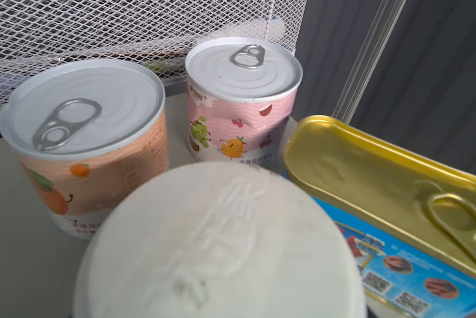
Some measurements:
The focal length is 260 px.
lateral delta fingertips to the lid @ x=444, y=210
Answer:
0.098 m right, more or less.
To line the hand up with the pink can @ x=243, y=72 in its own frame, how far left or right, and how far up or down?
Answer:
Move the gripper 0.017 m right and 0.039 m up.
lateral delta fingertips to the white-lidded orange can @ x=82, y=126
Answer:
0.061 m left, more or less.
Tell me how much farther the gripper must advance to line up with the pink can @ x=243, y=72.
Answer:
That'd be 0.102 m.
